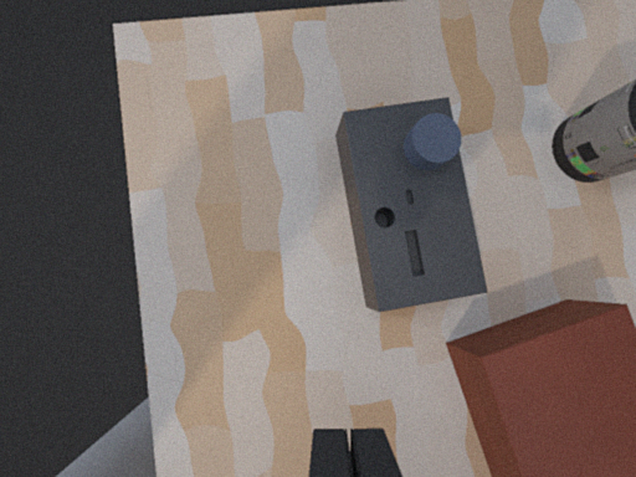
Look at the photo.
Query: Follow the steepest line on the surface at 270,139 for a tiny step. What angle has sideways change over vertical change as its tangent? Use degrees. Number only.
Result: 90
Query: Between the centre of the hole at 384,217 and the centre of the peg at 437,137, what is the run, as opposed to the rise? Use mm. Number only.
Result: 57
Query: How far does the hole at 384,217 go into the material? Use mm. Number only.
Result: 25
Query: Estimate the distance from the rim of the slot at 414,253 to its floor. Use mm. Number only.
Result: 8
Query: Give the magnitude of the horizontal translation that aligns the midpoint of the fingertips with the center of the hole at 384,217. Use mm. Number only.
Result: 102
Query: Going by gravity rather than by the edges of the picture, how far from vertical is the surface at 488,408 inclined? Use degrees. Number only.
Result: 0
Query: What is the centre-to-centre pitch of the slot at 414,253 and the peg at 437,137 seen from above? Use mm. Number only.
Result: 73
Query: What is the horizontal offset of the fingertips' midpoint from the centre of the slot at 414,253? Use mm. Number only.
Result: 94
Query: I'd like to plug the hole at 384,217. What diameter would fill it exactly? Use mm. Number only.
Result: 14
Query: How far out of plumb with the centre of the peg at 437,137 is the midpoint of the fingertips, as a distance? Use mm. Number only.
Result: 159
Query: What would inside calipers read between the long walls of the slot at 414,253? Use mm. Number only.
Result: 8
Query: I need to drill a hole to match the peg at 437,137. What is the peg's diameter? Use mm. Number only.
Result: 32
